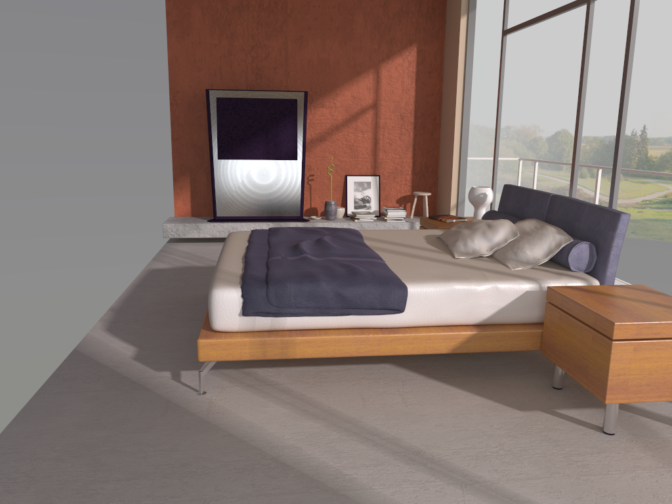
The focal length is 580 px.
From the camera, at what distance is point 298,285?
121 inches

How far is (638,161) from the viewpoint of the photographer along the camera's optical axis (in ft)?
69.2

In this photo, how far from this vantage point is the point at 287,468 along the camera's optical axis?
2418mm

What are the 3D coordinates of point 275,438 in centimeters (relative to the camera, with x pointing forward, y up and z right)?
(265, -85, -27)

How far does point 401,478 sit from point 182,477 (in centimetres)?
88

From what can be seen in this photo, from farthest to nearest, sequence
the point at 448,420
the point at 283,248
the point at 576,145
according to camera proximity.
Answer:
1. the point at 576,145
2. the point at 283,248
3. the point at 448,420

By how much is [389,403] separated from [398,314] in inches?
18.9

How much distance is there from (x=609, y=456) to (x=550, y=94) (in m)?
22.1

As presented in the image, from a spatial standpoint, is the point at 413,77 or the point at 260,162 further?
the point at 413,77

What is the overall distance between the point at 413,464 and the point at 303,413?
66 centimetres

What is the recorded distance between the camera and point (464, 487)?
2301 millimetres

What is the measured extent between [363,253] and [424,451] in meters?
1.55

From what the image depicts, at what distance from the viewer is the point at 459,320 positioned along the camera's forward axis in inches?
128

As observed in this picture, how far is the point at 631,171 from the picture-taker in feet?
16.8

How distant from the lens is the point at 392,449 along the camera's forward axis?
257 centimetres

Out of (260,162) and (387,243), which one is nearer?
(387,243)

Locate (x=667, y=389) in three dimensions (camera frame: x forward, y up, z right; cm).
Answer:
(266, -63, 152)

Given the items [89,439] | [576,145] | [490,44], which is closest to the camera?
[89,439]

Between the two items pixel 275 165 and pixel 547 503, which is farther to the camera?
pixel 275 165

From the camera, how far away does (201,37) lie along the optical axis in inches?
281

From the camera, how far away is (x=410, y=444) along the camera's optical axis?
8.58 ft

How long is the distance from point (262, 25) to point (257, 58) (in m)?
0.39

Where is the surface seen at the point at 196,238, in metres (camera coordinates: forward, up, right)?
(7.53, 0.17, -1.80)
